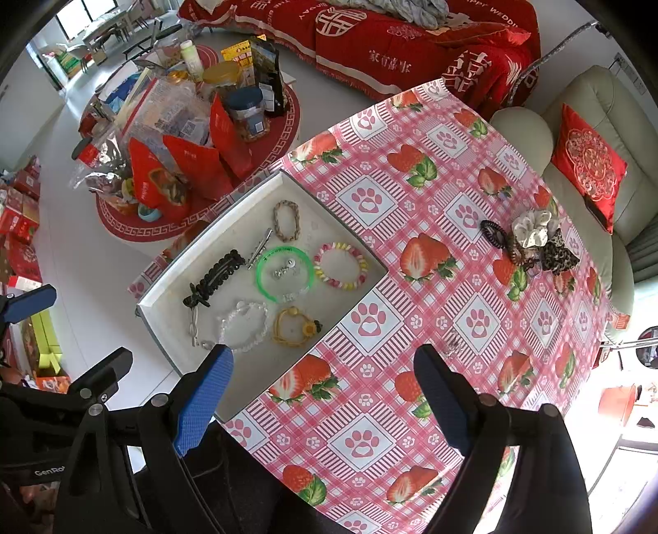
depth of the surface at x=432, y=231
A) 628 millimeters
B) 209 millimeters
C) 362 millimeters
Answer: C) 362 millimeters
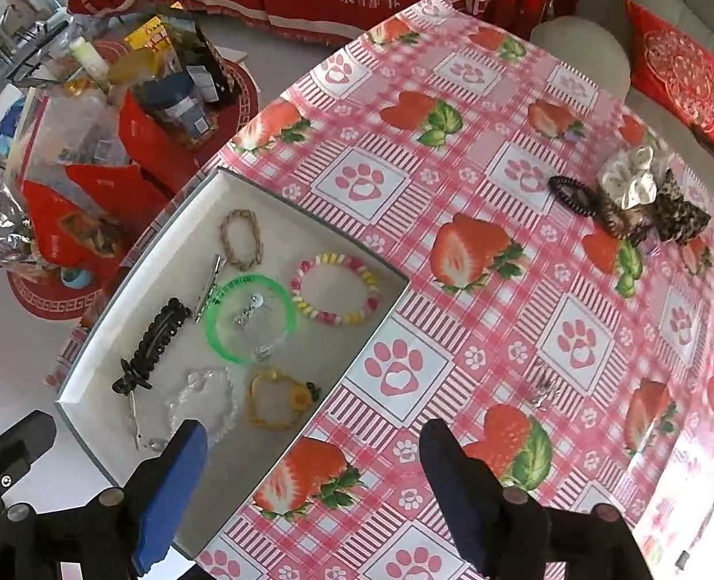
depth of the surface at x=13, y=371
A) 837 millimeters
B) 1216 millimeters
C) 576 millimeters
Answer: A) 837 millimeters
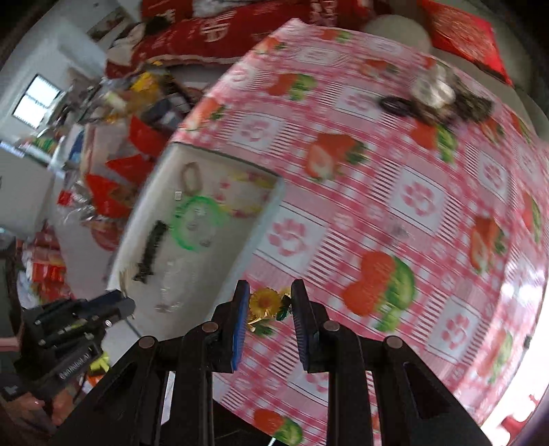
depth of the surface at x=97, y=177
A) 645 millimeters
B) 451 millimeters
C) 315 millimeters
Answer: B) 451 millimeters
